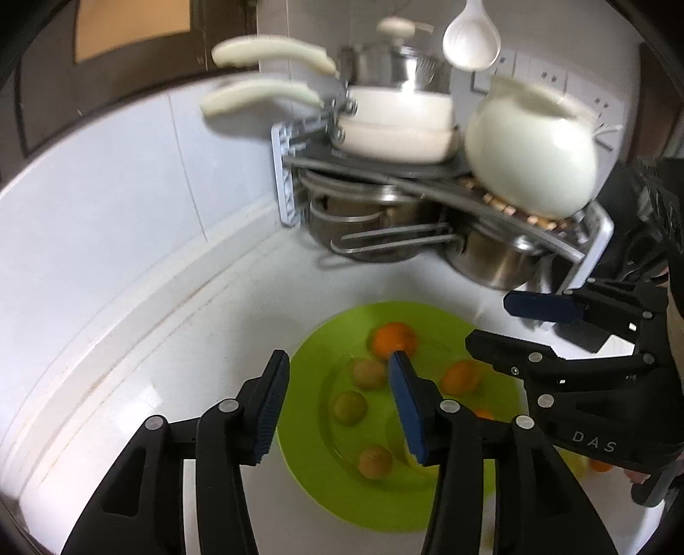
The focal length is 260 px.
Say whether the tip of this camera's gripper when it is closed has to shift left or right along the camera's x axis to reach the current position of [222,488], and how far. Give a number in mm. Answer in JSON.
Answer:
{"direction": "left", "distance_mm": 27}

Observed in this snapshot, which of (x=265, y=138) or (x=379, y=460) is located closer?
(x=379, y=460)

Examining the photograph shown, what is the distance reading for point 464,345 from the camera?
0.797 ft

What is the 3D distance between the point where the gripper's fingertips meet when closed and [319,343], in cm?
11.6

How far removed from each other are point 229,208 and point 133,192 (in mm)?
145

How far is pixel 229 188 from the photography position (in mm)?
312

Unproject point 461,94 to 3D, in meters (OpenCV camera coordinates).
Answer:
(0.191, -0.305, 0.293)

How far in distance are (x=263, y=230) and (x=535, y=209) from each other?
0.356m

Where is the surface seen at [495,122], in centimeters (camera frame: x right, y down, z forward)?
(14.1, -15.1, 16.9)

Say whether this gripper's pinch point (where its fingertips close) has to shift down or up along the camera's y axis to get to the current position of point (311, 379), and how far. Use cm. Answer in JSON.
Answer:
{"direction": "down", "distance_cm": 4.5}

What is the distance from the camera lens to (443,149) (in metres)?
0.251

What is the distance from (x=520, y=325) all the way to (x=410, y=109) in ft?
0.939

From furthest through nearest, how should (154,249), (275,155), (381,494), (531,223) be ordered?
(275,155) → (154,249) → (531,223) → (381,494)

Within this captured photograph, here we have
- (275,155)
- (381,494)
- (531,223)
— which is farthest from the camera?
(275,155)

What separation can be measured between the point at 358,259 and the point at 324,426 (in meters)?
0.220

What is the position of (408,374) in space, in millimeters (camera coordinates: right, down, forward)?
(27, 34, 98)

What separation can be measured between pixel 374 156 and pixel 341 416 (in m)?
0.264

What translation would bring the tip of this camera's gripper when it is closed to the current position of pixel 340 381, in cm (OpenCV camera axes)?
(0.2, 4.9, 9.9)

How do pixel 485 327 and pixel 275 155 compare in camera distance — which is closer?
pixel 485 327

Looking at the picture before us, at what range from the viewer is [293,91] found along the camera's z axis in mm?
219

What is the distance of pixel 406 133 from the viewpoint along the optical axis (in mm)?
237

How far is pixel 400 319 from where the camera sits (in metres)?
0.267

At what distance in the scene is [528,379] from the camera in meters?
0.089

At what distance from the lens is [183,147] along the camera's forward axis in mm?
225

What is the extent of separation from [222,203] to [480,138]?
0.315 m

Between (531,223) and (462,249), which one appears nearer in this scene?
(531,223)

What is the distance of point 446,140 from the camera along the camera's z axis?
244mm
